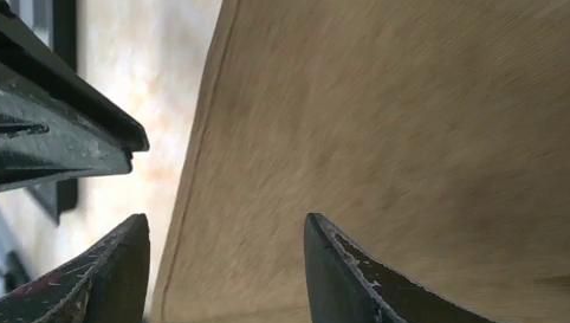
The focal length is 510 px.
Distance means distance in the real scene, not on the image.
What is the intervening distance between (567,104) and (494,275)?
55 mm

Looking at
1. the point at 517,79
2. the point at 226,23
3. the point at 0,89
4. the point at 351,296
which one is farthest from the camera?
the point at 226,23

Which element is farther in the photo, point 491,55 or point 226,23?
point 226,23

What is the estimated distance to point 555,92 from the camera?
0.144 meters

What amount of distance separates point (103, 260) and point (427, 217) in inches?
4.52

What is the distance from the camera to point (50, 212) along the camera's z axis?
431 mm

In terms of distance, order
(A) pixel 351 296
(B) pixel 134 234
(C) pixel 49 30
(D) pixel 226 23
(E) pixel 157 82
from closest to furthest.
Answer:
1. (A) pixel 351 296
2. (B) pixel 134 234
3. (D) pixel 226 23
4. (E) pixel 157 82
5. (C) pixel 49 30

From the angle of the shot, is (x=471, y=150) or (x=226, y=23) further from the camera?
(x=226, y=23)

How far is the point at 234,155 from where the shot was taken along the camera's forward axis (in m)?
0.257

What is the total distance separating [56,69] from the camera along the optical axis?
0.661 ft

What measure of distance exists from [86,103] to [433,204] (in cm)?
14.0

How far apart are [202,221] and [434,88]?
159 millimetres

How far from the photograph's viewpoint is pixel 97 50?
1.205 ft

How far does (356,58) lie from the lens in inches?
7.57

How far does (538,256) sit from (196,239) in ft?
0.613

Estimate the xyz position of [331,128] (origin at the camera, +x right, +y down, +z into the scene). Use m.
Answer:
(0.018, -0.013, 0.206)

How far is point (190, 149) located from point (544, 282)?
18.6cm

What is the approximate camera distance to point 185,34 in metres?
0.277

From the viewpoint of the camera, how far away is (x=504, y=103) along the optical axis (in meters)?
0.155

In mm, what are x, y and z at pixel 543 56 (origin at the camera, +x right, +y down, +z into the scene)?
(71, -29, 146)

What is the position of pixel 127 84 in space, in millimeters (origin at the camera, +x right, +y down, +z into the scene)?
(-107, -52, 336)

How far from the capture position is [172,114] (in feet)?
0.975

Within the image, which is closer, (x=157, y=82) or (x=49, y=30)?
(x=157, y=82)
